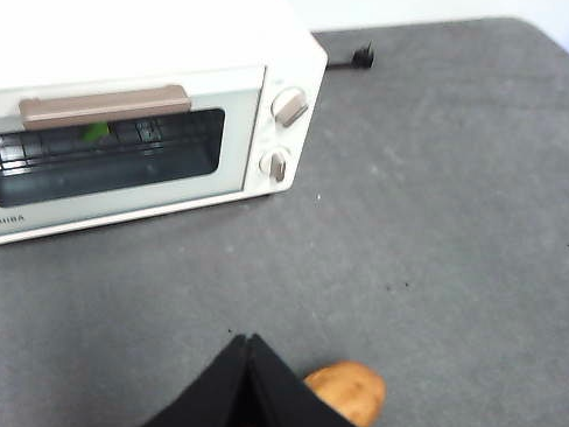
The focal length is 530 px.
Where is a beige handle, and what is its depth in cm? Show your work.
Location: (65, 111)
Opposite edges: (21, 115), (189, 99)
Size in pixels = sqrt((189 - 21)**2 + (115 - 99)**2) = 169 px
Actual size ~ 13.2 cm
Depth = focal length * actual size / size in pixels = 530 * 13.2 / 169 = 41.4 cm
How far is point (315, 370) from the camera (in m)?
0.522
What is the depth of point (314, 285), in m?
0.587
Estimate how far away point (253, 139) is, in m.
0.551
